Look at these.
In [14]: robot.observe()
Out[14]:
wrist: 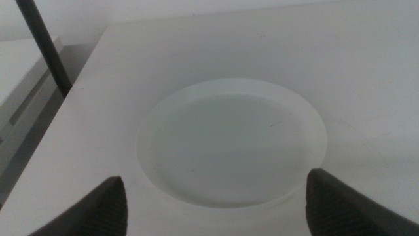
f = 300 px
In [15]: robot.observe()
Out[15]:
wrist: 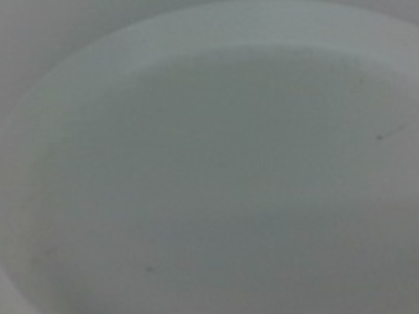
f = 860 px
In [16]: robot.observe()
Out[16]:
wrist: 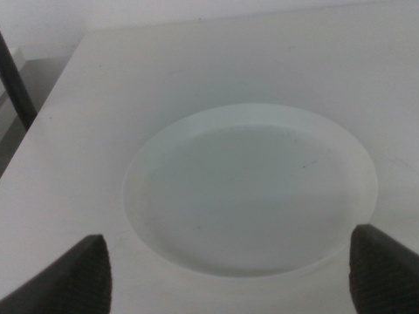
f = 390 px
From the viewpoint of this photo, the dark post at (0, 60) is 39 cm away.
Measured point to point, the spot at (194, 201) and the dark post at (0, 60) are 25 cm apart.
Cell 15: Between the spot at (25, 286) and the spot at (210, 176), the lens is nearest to the spot at (25, 286).
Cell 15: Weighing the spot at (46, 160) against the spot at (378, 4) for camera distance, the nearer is the spot at (46, 160).
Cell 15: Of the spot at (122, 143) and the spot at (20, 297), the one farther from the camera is the spot at (122, 143).
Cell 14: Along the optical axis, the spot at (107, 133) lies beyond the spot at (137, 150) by 5 cm.
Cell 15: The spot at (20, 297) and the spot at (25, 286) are 1 cm apart.
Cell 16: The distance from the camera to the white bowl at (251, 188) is 31 cm.
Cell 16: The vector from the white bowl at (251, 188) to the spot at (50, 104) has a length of 28 cm.
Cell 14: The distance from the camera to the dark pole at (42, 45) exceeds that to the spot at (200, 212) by 14 cm.
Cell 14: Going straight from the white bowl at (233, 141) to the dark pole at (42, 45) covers 28 cm.
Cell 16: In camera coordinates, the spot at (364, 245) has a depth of 11 cm.
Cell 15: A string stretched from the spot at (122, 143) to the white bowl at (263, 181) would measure 6 cm.
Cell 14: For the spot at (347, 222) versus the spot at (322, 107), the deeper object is the spot at (322, 107).
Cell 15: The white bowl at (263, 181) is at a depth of 31 cm.
